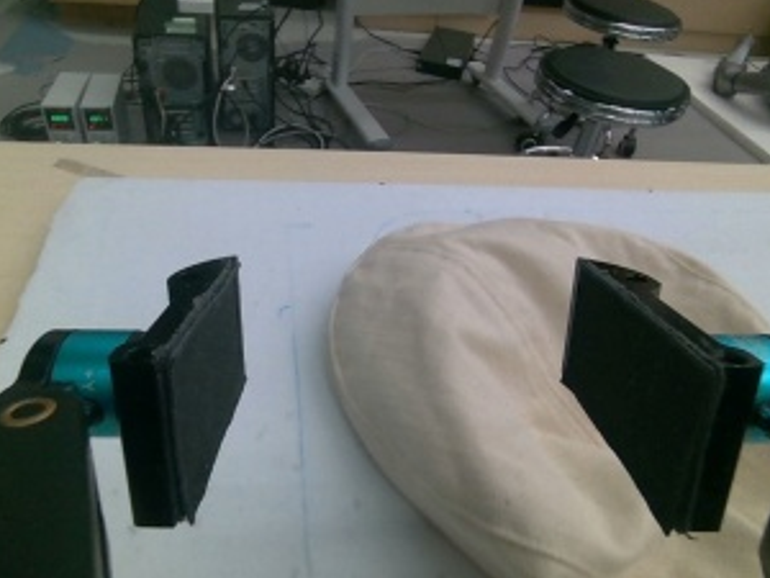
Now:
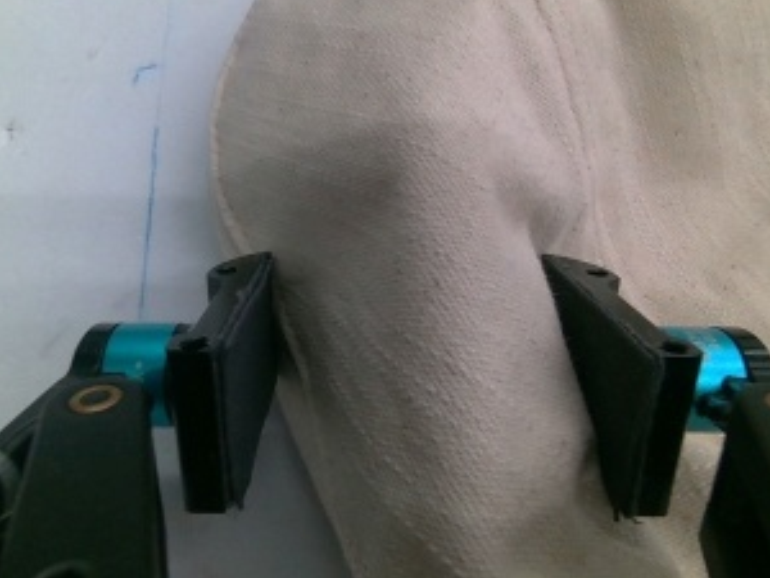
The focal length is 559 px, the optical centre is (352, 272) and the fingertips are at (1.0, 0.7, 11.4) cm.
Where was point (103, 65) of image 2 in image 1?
[262, 309]
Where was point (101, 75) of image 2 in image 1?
[262, 313]
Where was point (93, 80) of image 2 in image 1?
[258, 316]
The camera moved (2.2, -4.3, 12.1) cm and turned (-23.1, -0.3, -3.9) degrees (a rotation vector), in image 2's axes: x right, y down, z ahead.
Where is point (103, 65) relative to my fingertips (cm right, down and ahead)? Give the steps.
Same point in image 1: (262, 309)
Lens distortion: small
Corrected for the turn = (262, 309) rotated by (23.1, 0.3, 3.9) degrees = (265, 70)
Disparity in x = 265 - 103 = 162 px
Pixels from centre = 265 - 352 = -87 px
Depth = (focal length × move right - pixels from centre × move ahead) / disparity = (559 × 2.2 - (-87) × 12.1) / 162 = (1229.8 - (-1052.7)) / 162 = 2282.5 / 162 = 14.1 cm
Right of the camera = (x - centre x) × depth / focal length = (103 - 352) × 14.1 / 559 = -6.3 cm
Down from the camera = (y - centre y) × depth / focal length = (65 - 272) × 14.1 / 559 = -5.2 cm
From the fingertips = (right, down, depth) - fingertips = (-6.3, -5.2, 14.1) - (1.0, 0.7, 11.4) = (-7.3, -5.9, 2.7) cm
Is that point where the fingertips would close? no
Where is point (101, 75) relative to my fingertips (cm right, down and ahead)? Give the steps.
Same point in image 1: (262, 313)
Lens distortion: small
Corrected for the turn = (262, 313) rotated by (23.1, 0.3, 3.9) degrees = (265, 74)
Disparity in x = 265 - 101 = 164 px
Pixels from centre = 265 - 352 = -87 px
Depth = (focal length × move right - pixels from centre × move ahead) / disparity = (559 × 2.2 - (-87) × 12.1) / 164 = (1229.8 - (-1052.7)) / 164 = 2282.5 / 164 = 13.9 cm
Right of the camera = (x - centre x) × depth / focal length = (101 - 352) × 13.9 / 559 = -6.2 cm
Down from the camera = (y - centre y) × depth / focal length = (75 - 272) × 13.9 / 559 = -4.9 cm
From the fingertips = (right, down, depth) - fingertips = (-6.2, -4.9, 13.9) - (1.0, 0.7, 11.4) = (-7.2, -5.6, 2.5) cm
Is that point where the fingertips would close? no
